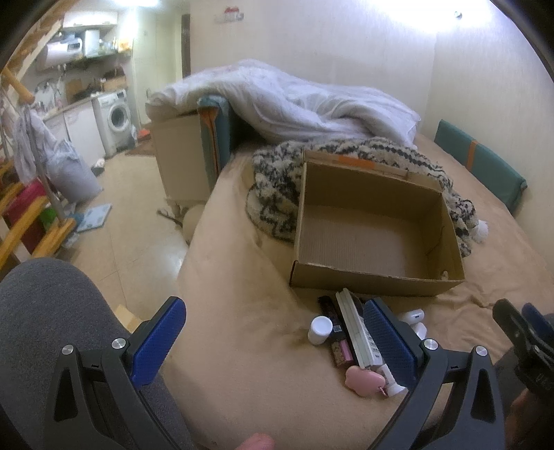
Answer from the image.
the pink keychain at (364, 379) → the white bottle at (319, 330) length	9 centimeters
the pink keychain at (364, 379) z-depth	20 centimeters
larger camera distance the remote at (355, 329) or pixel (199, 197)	pixel (199, 197)
